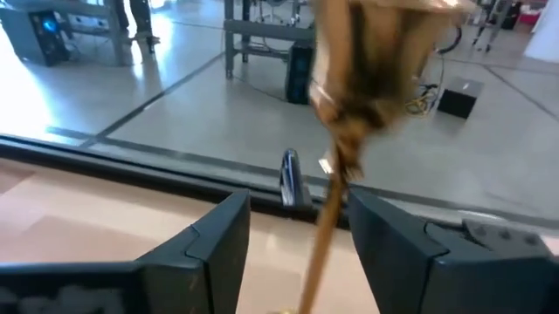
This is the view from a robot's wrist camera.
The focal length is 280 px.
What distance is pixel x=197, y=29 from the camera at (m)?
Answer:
4.516
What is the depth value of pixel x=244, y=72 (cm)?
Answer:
322.4
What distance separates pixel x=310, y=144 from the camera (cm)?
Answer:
209.3
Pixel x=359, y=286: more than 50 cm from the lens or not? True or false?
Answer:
false
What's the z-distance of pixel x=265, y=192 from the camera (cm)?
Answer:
26.8
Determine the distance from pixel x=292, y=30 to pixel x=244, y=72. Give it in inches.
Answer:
34.3
